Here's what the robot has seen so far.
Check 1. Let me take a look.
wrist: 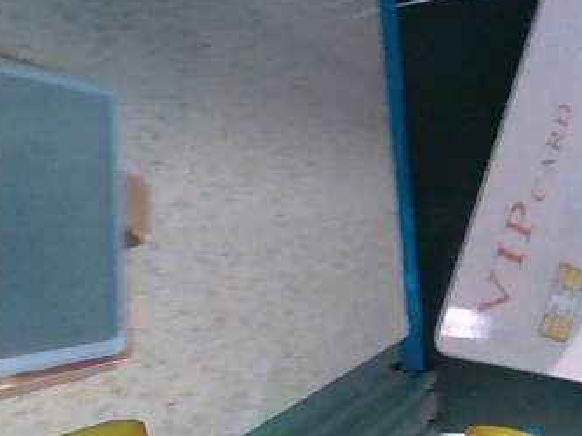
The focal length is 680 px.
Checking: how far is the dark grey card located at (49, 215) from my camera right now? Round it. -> 22 centimetres
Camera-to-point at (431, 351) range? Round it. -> 66 centimetres
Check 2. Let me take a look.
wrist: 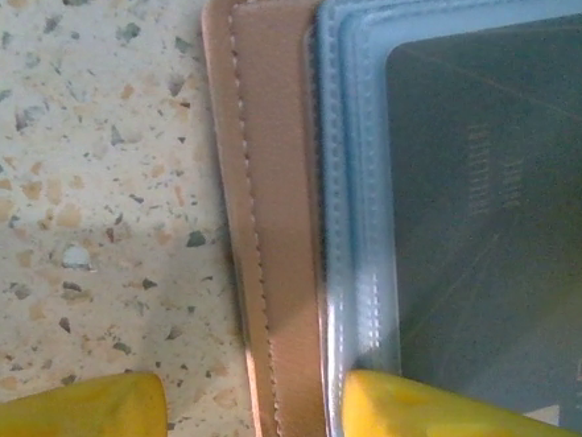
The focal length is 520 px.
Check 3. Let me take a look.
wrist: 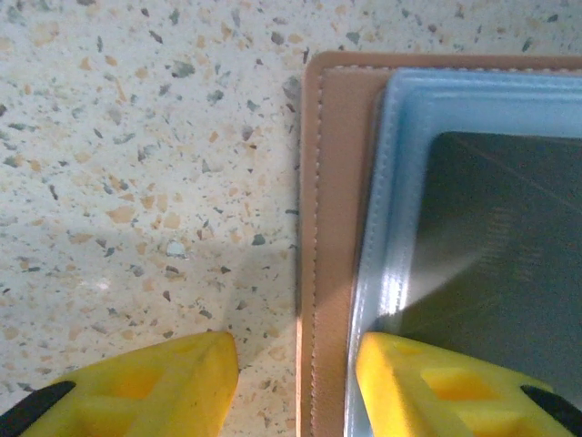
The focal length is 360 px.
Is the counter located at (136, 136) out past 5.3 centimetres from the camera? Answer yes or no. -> Yes
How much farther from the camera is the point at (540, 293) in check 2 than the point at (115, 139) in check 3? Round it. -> 2 centimetres
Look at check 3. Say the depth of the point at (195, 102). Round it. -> 7 centimetres
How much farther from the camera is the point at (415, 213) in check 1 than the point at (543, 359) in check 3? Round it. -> 58 centimetres
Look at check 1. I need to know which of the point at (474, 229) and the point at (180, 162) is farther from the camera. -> The point at (180, 162)
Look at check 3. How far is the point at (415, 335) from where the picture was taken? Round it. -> 9 centimetres
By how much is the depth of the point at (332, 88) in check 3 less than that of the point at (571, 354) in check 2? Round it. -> 3 centimetres
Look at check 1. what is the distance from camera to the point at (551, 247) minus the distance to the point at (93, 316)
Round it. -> -14 centimetres
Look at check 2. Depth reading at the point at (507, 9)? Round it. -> 8 centimetres
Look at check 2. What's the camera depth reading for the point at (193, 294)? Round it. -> 8 centimetres
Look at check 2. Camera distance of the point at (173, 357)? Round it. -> 9 centimetres
